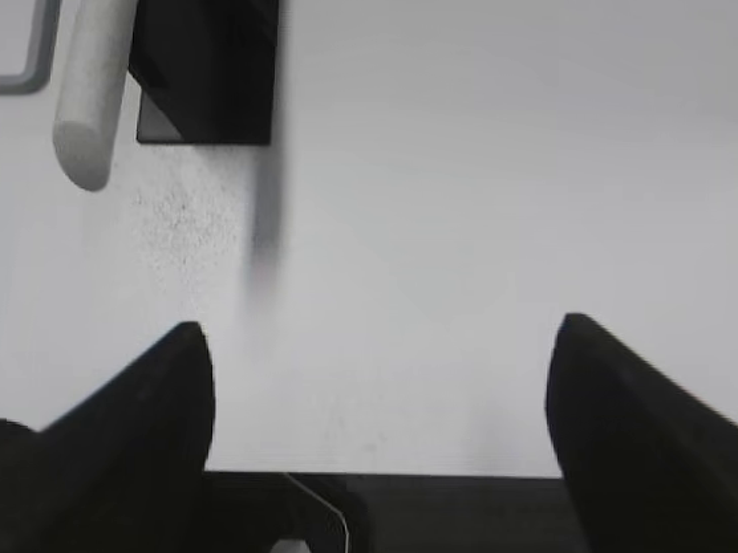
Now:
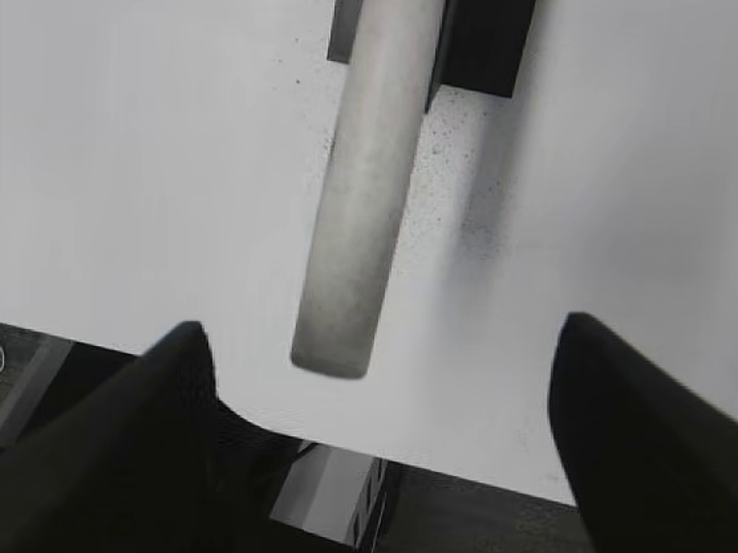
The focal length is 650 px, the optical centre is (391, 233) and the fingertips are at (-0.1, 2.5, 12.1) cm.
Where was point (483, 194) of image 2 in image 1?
[264, 214]
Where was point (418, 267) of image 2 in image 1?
[224, 275]
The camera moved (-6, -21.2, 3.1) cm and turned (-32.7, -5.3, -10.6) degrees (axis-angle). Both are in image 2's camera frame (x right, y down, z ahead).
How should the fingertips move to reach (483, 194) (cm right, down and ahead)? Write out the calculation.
Same point in image 1: (264, 214)
Lens distortion: small
Corrected for the turn = (264, 214) rotated by (32.7, 5.3, 10.6) degrees = (353, -230)
Parallax in y = -230 − 194 = -424 px
Pixels from centre = -230 − 233 = -463 px
Depth = (focal length × move down − pixels from centre × move ahead) / parallax = (650 × (-21.2) − (-463) × 3.1) / (-424) = (-13780 − (-1435.3)) / (-424) = -12344.7 / (-424) = 29.1 cm
Right of the camera = (x − centre x) × depth / focal length = (483 − 391) × 29.1 / 650 = 4.1 cm
Down from the camera = (y − centre y) × depth / focal length = (194 − 233) × 29.1 / 650 = -1.7 cm
Offset = (right, down, depth) − fingertips = (4.1, -1.7, 29.1) − (-0.1, 2.5, 12.1) = (4.2, -4.2, 17.0) cm
Would closing now pinch that exact spot? no
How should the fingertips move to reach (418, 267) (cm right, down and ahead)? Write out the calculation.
Same point in image 1: (224, 275)
Lens distortion: small
Corrected for the turn = (224, 275) rotated by (32.7, 5.3, 10.6) degrees = (300, -154)
Parallax in y = -154 − 267 = -421 px
Pixels from centre = -154 − 233 = -387 px
Depth = (focal length × move down − pixels from centre × move ahead) / parallax = (650 × (-21.2) − (-387) × 3.1) / (-421) = (-13780 − (-1199.7)) / (-421) = -12580.3 / (-421) = 29.9 cm
Right of the camera = (x − centre x) × depth / focal length = (418 − 391) × 29.9 / 650 = 1.2 cm
Down from the camera = (y − centre y) × depth / focal length = (267 − 233) × 29.9 / 650 = 1.6 cm
Offset = (right, down, depth) − fingertips = (1.2, 1.6, 29.9) − (-0.1, 2.5, 12.1) = (1.3, -0.9, 17.8) cm
Would closing now pinch that exact spot? no
